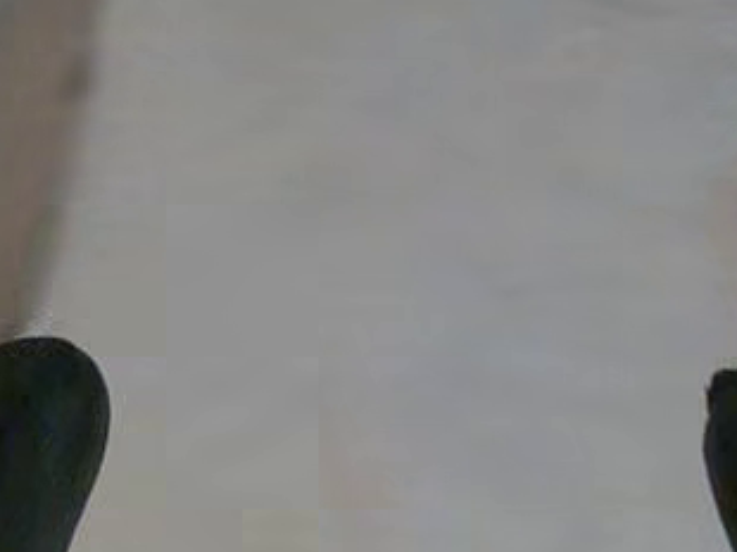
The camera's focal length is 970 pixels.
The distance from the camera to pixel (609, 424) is 37.6 cm.
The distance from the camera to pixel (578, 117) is 57.9 cm.
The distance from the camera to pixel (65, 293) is 42.5 cm.
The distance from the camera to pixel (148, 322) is 41.2 cm.
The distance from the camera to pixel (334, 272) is 44.8 cm.
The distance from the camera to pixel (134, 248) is 45.7 cm.
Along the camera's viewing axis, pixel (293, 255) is 45.7 cm out.
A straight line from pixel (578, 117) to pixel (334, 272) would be 21.0 cm long.
